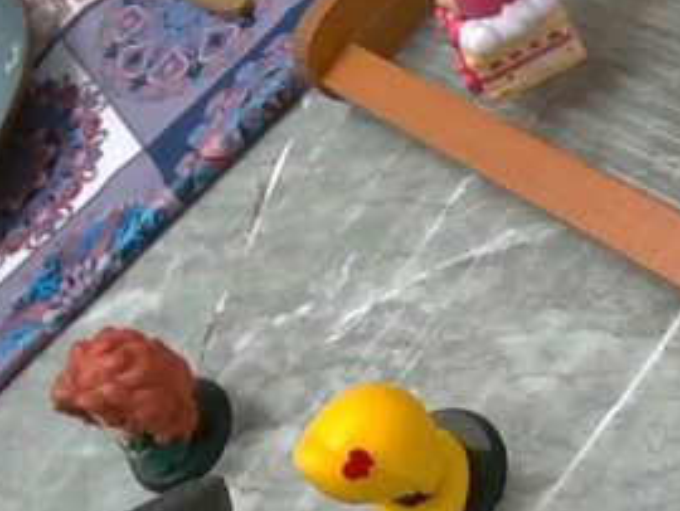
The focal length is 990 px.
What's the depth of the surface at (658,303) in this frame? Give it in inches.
Around 12.2 in.
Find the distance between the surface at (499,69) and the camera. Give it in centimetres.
About 34.6 cm.
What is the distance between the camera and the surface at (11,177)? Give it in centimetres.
Approximately 53.0 cm.
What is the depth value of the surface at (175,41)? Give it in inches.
20.4 in or so.
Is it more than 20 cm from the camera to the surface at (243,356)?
Yes.
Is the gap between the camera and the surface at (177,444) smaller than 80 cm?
Yes.
